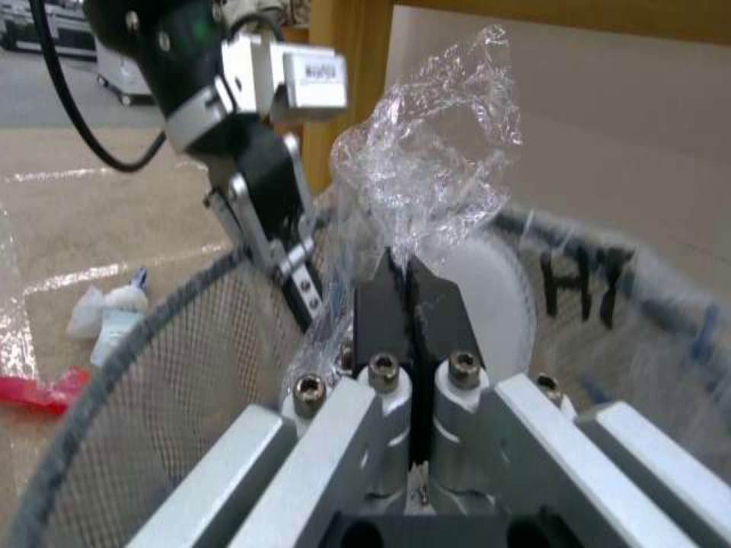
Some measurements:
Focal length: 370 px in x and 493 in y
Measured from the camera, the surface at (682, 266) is 103.1 centimetres away.
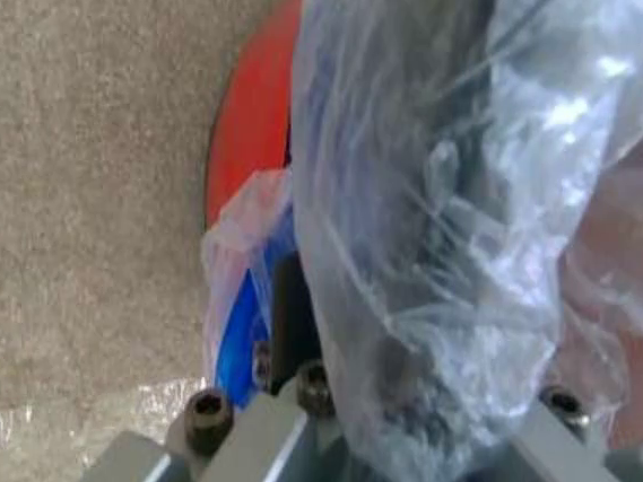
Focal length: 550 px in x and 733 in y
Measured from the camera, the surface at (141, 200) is 30.0 centimetres away.
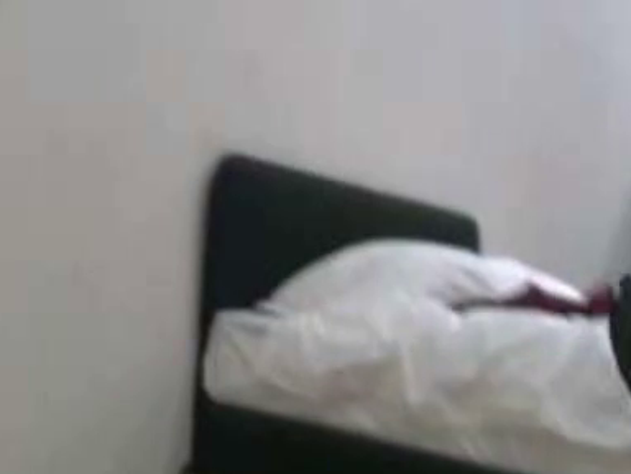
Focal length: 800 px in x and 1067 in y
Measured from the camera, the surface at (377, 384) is 177.0 centimetres away.
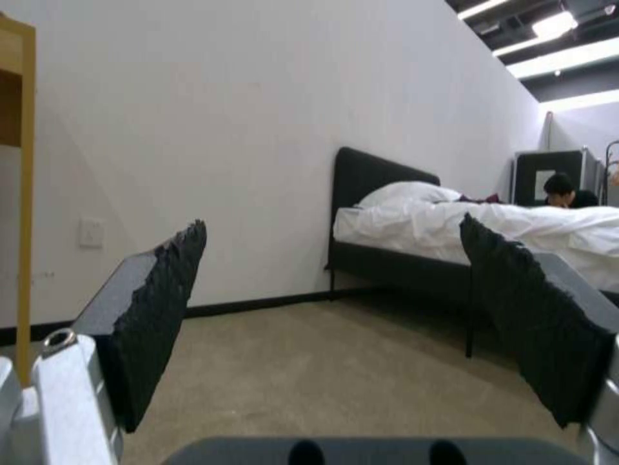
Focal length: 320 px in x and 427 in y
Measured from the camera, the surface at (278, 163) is 193.4 centimetres away.
